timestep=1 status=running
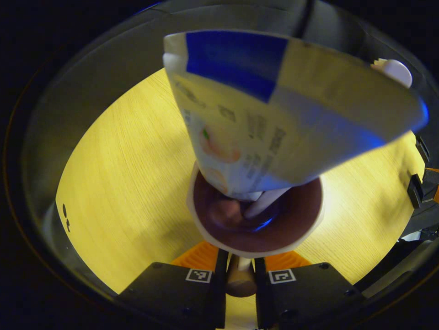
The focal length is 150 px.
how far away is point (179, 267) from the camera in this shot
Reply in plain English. Relative to the camera, point (179, 267) sits at a depth of 67 mm.
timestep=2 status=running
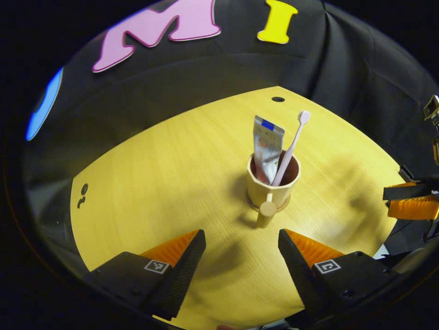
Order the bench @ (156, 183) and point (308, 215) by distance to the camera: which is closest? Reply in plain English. Between the bench @ (156, 183) and point (308, 215), the lens is nearest to point (308, 215).
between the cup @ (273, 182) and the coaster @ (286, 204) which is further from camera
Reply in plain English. From the camera's viewpoint, the farther of the cup @ (273, 182) and the coaster @ (286, 204) is the coaster.
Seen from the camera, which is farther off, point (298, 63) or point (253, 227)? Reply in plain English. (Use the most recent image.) Of point (298, 63) and point (253, 227), the more distant from the viewpoint is point (298, 63).
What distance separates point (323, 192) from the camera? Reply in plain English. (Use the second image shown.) Judging by eye, point (323, 192) is 254 mm from the camera.
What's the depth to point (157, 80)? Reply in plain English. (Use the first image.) The estimated depth of point (157, 80) from the camera is 293 mm.
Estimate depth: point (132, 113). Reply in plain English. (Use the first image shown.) In camera coordinates, point (132, 113) has a depth of 274 mm.
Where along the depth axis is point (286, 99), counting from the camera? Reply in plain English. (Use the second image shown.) The depth at point (286, 99) is 499 mm.
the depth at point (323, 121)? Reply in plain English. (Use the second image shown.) The distance from the camera to point (323, 121) is 391 mm.
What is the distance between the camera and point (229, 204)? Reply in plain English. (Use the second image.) The distance from the camera to point (229, 204) is 279 mm.
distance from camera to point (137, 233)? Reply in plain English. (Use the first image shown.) From where the picture was taken, point (137, 233) is about 197 mm away.
